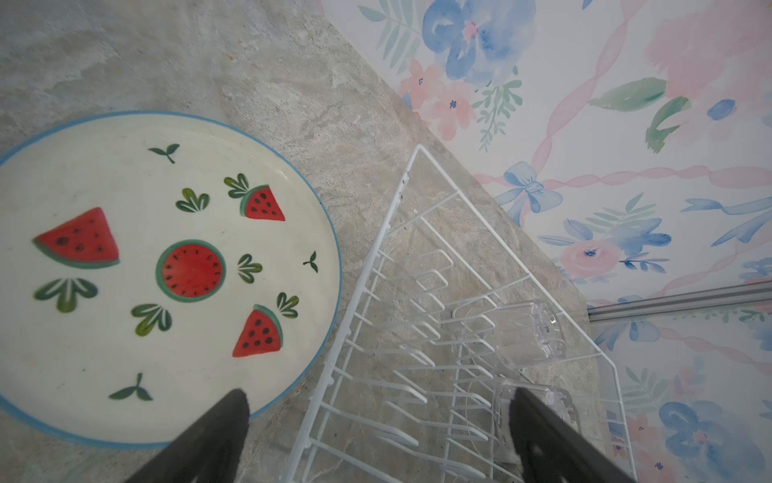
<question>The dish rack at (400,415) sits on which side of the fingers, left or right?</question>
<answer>Right.</answer>
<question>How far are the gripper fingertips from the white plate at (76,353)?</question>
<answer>~167 millimeters.</answer>
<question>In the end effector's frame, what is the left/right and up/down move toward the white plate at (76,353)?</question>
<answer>Left 160 millimeters and down 23 millimeters.</answer>
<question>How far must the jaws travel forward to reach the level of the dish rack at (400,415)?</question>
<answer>~121 millimeters.</answer>
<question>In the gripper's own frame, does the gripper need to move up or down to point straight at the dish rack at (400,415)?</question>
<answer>Down.</answer>
